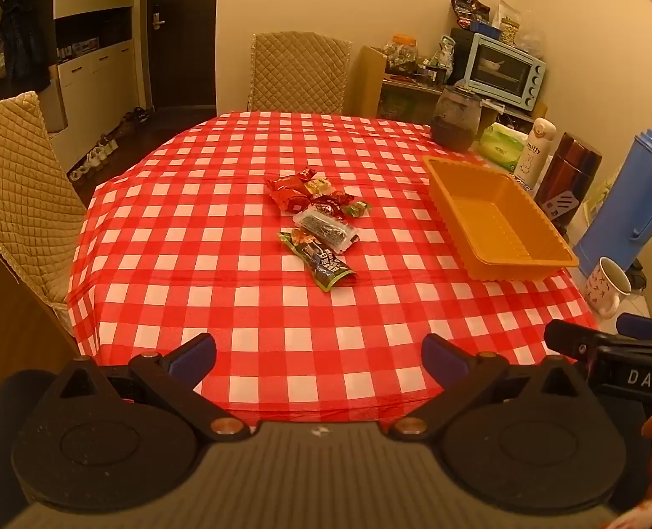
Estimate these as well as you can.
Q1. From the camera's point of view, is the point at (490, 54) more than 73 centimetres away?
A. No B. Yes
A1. B.

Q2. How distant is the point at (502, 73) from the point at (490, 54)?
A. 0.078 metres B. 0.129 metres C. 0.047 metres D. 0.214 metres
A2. B.

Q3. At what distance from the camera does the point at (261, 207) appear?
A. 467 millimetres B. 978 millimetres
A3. A.

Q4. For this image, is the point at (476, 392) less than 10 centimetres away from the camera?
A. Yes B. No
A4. A.

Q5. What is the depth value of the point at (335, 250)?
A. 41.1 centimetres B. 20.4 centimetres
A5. A.

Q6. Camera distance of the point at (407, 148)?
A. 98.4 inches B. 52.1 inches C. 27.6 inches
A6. C.

